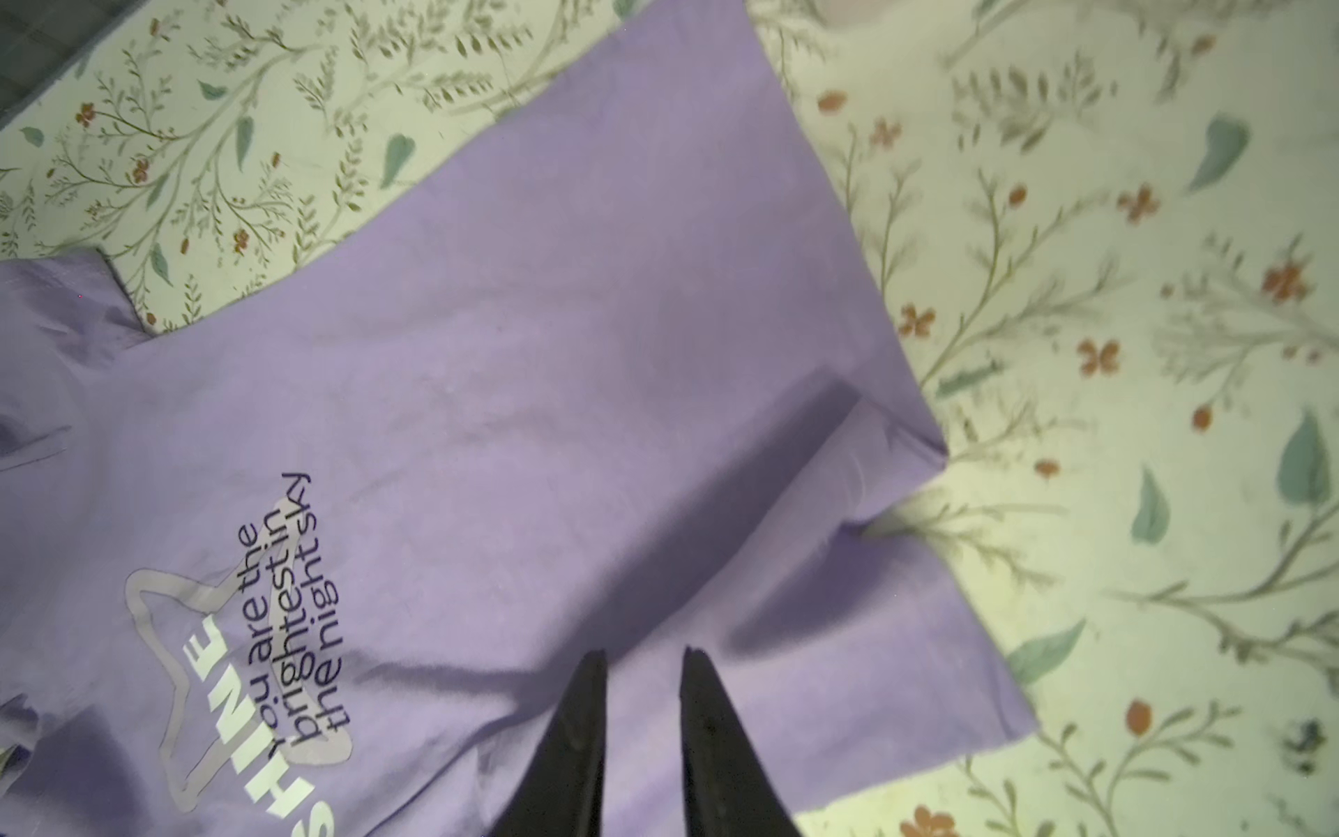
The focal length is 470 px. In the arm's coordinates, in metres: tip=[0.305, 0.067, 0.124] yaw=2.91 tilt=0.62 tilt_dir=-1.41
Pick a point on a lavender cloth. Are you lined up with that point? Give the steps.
Lavender cloth: pixel (551, 431)
Spot straight below the gripper: (712, 560)
Gap right in the picture ≈ -0.076 m
Gap up in the picture ≈ 0.053 m
Picture right, in the arm's axes = (cos(yaw), sin(yaw)) = (cos(2.91), sin(2.91)) = (-0.973, 0.230)
Picture up, in the arm's axes = (-sin(yaw), cos(yaw)) = (-0.230, -0.973)
Move = gap right × picture right + gap up × picture up = -0.076 × (-0.973, 0.230) + 0.053 × (-0.230, -0.973) = (0.062, -0.069) m
Goal = tip + move = (0.305, 0.067) + (0.062, -0.069) = (0.367, -0.002) m
Distance to move = √(0.062² + (-0.069)²) = 0.093 m
Lined up (within 0.02 m)? 0.093 ≥ 0.02, so no
